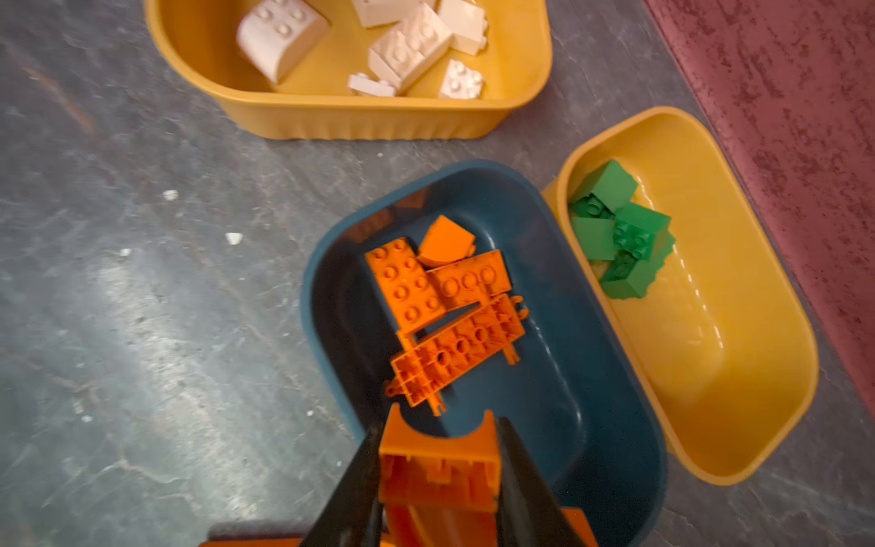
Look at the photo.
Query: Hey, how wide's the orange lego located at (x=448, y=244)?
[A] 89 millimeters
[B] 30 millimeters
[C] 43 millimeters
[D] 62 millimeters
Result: [B]
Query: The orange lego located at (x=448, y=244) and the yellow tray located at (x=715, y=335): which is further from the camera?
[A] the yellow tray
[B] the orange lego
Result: [A]
